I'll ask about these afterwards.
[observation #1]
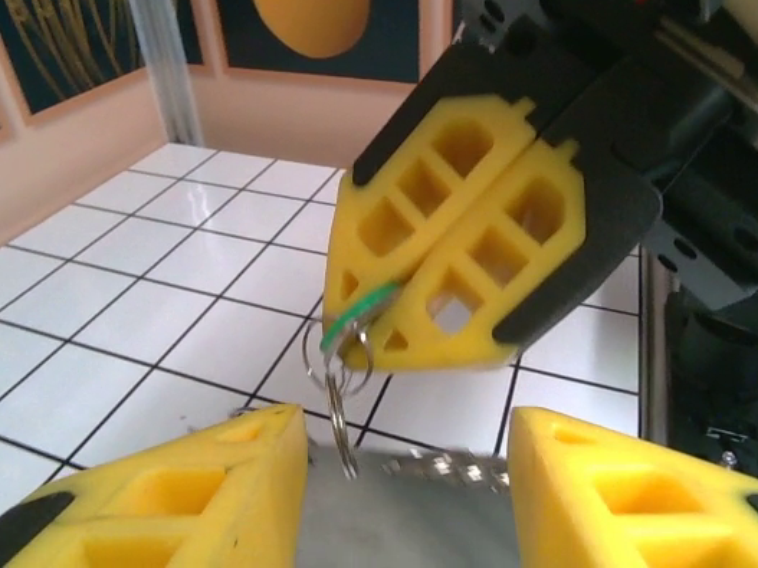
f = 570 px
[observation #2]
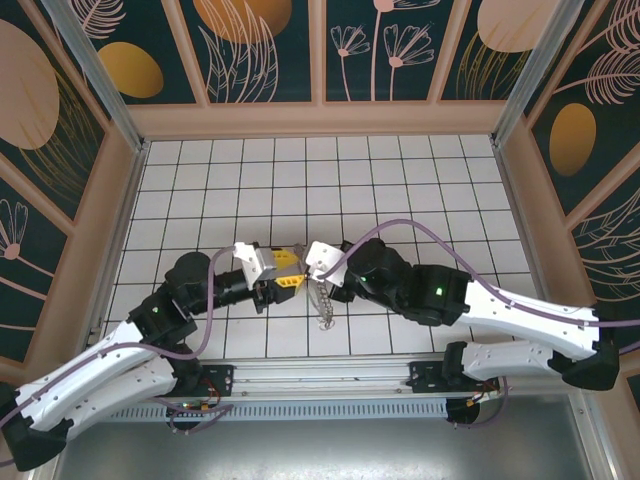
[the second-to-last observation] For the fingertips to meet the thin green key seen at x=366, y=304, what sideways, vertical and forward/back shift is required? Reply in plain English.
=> Should be 0.8 cm to the left, 0.7 cm up and 2.8 cm forward.
